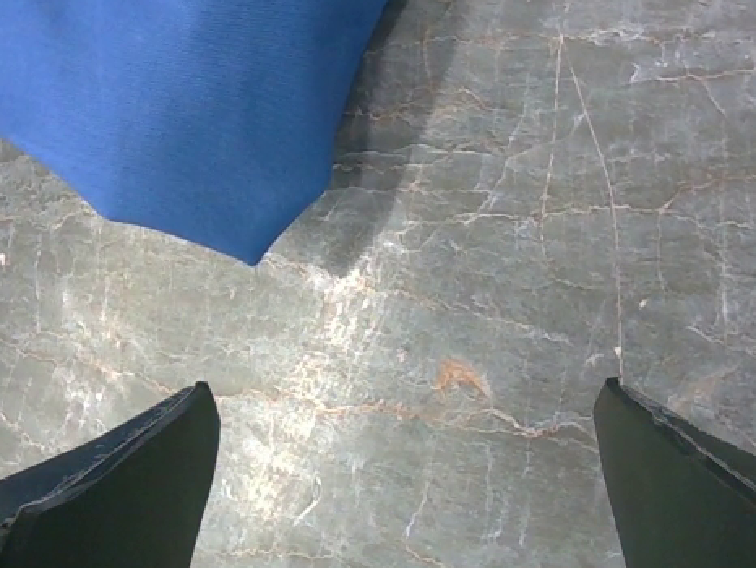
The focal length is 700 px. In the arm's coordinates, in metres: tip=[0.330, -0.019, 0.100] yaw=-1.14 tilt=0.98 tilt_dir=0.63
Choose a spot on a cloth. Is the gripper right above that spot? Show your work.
Cloth: pixel (145, 51)
Spot straight below the gripper: (486, 387)
Offset right in the image ≈ -0.079 m
Offset up in the image ≈ 0.094 m
Image right, in the arm's axes = (cos(yaw), sin(yaw)) = (cos(-1.14), sin(-1.14)) = (0.418, -0.909)
Image up, in the arm's axes = (-sin(yaw), cos(yaw)) = (0.909, 0.418)
Move = offset right × image right + offset up × image up = -0.079 × (0.418, -0.909) + 0.094 × (0.909, 0.418) = (0.052, 0.111) m
Target = tip + move = (0.330, -0.019) + (0.052, 0.111) = (0.382, 0.092) m
Distance to move = √(0.052² + 0.111²) = 0.123 m
Lined up (within 0.02 m)? 0.123 ≥ 0.02, so no
